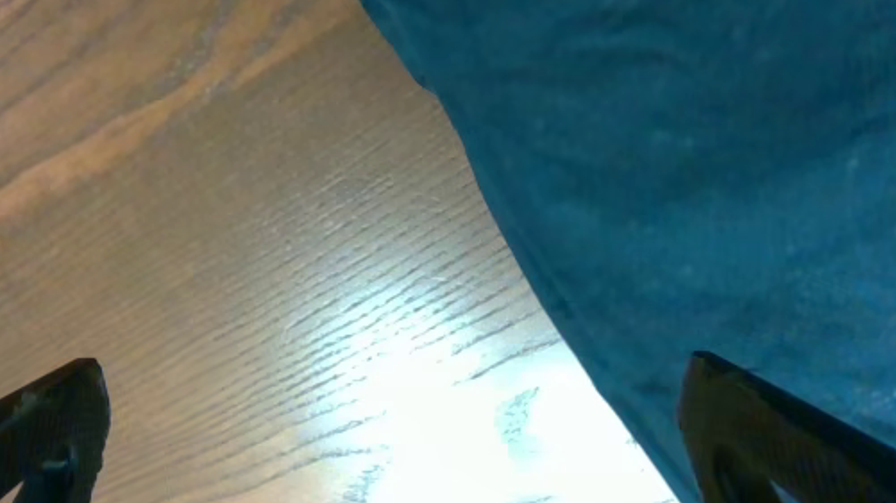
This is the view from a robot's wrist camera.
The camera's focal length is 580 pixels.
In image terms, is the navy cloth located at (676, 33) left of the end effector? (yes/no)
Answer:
no
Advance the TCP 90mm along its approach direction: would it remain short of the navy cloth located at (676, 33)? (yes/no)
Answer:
yes
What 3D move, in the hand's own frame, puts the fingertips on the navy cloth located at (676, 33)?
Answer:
right 109mm; up 35mm; forward 154mm
